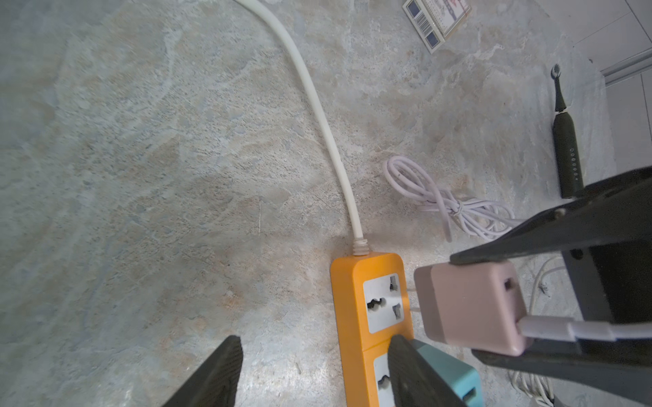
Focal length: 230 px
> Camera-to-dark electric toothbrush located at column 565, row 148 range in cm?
36.6cm.
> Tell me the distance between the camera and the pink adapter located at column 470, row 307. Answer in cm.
13.3cm.
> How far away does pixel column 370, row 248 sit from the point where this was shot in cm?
19.6cm.
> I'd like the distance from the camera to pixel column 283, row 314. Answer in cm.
15.8cm.
